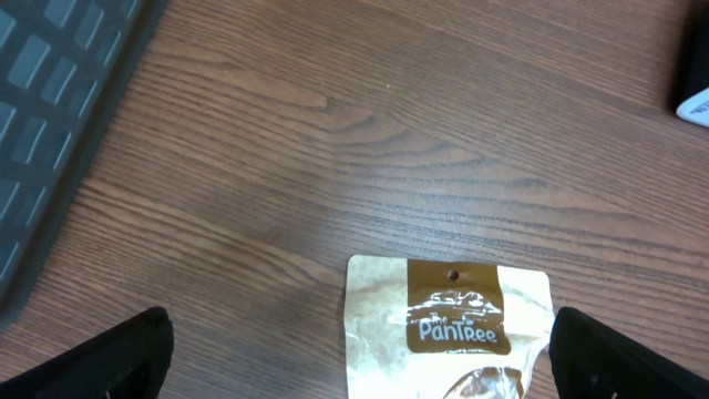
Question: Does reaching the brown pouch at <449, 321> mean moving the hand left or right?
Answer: right

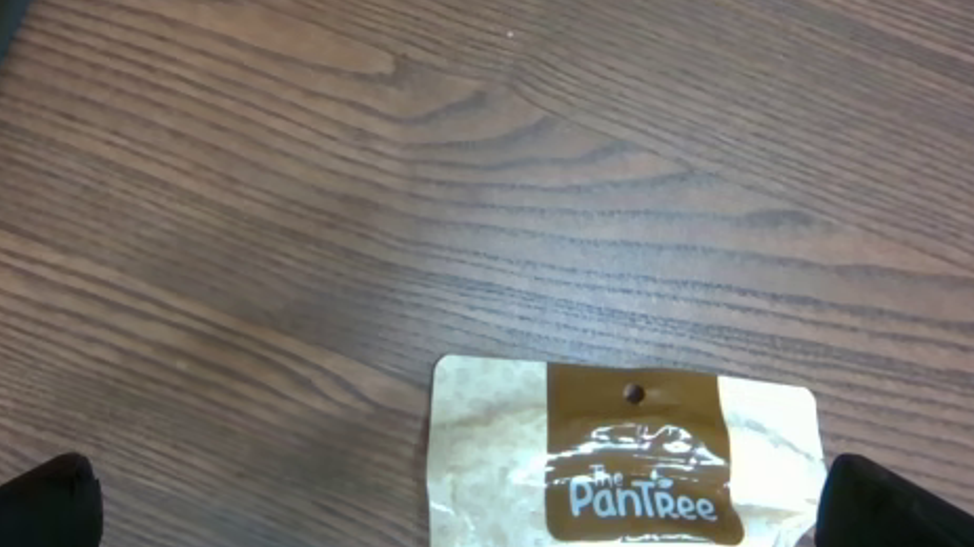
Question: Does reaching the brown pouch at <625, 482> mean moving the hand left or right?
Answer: right

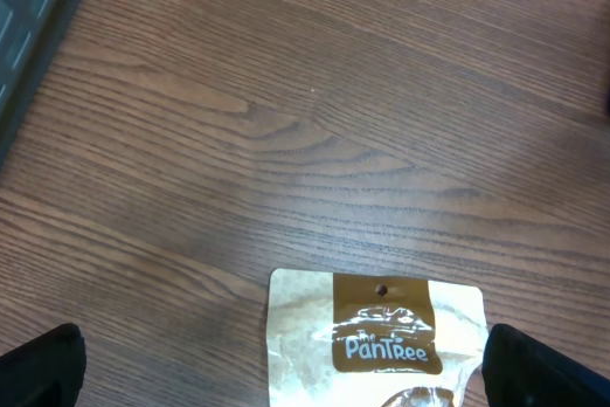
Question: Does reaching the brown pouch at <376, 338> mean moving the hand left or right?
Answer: right

